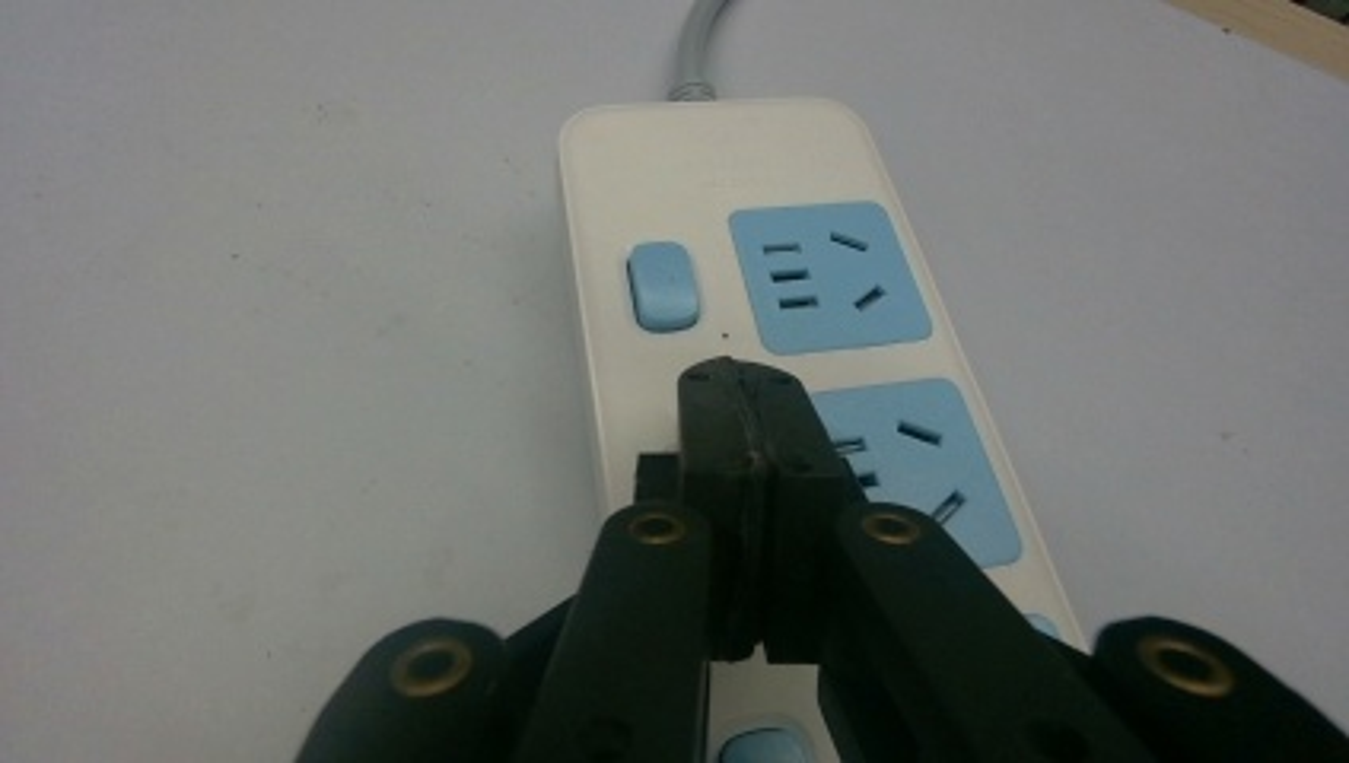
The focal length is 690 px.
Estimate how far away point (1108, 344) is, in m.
0.17
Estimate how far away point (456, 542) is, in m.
0.13
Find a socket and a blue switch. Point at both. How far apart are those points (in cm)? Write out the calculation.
Socket: at (914, 462), depth ≈ 11.7 cm
Blue switch: at (663, 287), depth ≈ 12.6 cm
Gap in the image plane ≈ 5.2 cm
Depth gap = 12.6 - 11.7 = 0.9 cm
Total distance = sqrt(gap in the image plane^2 + depth gap^2) = sqrt(5.2^2 + 0.9^2) = 5.3 cm
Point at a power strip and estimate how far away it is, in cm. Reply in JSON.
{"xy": [749, 240], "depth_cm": 13.6}
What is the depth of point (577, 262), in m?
0.13
